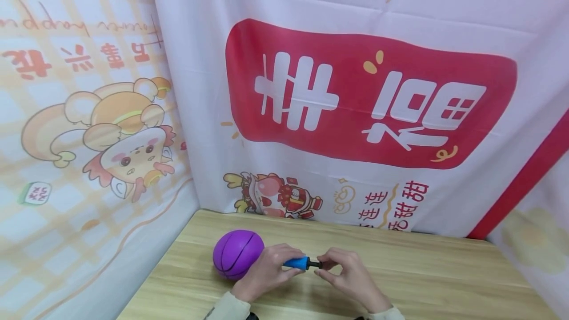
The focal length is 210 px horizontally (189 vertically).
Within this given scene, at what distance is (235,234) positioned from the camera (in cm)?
54.8

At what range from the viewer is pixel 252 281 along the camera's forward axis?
436mm

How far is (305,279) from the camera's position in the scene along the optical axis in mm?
571

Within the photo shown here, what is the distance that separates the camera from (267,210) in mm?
764

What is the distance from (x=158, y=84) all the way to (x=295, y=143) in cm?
37.4

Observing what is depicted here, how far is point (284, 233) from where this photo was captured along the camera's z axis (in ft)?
2.297

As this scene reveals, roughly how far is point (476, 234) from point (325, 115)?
0.681 meters

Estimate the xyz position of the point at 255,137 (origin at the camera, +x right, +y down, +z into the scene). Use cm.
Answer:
(-9.5, -6.9, 60.6)

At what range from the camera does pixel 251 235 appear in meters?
0.558

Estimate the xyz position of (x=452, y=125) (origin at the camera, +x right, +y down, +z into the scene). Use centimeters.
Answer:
(39.0, -9.0, 51.1)

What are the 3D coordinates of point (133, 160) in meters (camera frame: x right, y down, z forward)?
(-0.372, 0.003, 0.513)

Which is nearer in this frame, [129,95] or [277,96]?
[277,96]

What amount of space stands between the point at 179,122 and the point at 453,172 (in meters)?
0.767

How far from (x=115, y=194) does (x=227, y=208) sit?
360 millimetres

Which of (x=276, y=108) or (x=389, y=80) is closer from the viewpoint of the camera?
(x=389, y=80)

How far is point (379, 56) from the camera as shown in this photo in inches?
17.61

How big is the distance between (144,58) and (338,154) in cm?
52.1

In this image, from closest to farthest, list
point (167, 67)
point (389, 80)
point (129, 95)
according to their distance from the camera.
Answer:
point (389, 80) → point (167, 67) → point (129, 95)

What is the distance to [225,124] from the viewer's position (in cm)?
61.4

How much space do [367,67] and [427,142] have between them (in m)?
0.266

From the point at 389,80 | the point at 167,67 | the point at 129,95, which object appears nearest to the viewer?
the point at 389,80

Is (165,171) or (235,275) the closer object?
(235,275)

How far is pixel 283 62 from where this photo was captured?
46.9 centimetres
